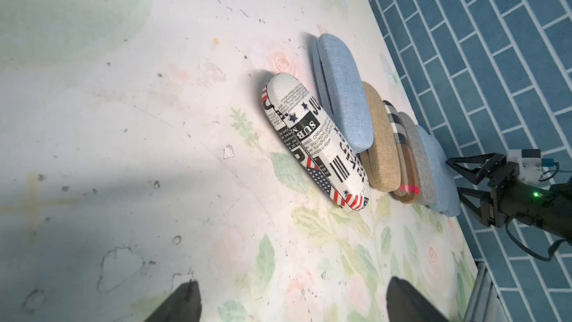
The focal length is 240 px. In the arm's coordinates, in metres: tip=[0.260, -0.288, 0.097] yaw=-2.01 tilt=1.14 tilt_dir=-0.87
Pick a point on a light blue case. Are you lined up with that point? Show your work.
Light blue case: pixel (338, 77)
Going straight down, the gripper lands at: (198, 287)
Gap right in the image ≈ 0.117 m
Gap up in the image ≈ 0.211 m
Image right, in the arm's axes = (cos(yaw), sin(yaw)) = (cos(-2.01), sin(-2.01)) = (-0.425, -0.905)
Image up, in the arm's axes = (-sin(yaw), cos(yaw)) = (0.905, -0.425)
Move = gap right * image right + gap up * image up = 0.117 * (-0.425, -0.905) + 0.211 * (0.905, -0.425) = (0.141, -0.196) m
Goal = tip + move = (0.260, -0.288) + (0.141, -0.196) = (0.401, -0.484) m
Distance to move = sqrt(0.141^2 + (-0.196)^2) = 0.241 m
Lined up (within 0.02 m)? 0.241 >= 0.02, so no
